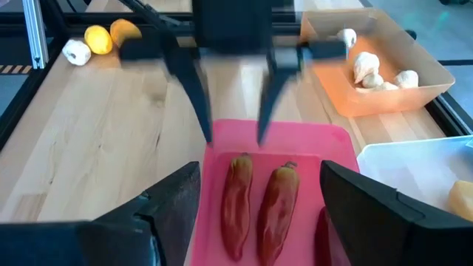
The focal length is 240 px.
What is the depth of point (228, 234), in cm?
27.8
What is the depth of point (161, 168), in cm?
34.7
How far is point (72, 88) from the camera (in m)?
0.439
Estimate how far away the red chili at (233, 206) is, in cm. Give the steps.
Physical span ≈ 3.4 cm
Edges: (221, 206), (249, 208)
Span in pixels = sqrt((249 - 221)^2 + (208 - 206)^2) = 28 px
Depth = focal length * physical span / span in pixels = 240 * 3.4 / 28 = 29.1 cm
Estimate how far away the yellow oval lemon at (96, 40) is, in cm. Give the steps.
Physical span ≈ 4.5 cm
Edges: (88, 45), (108, 34)
Span in pixels = sqrt((108 - 88)^2 + (45 - 34)^2) = 23 px
Depth = focal length * physical span / span in pixels = 240 * 4.5 / 23 = 47.0 cm
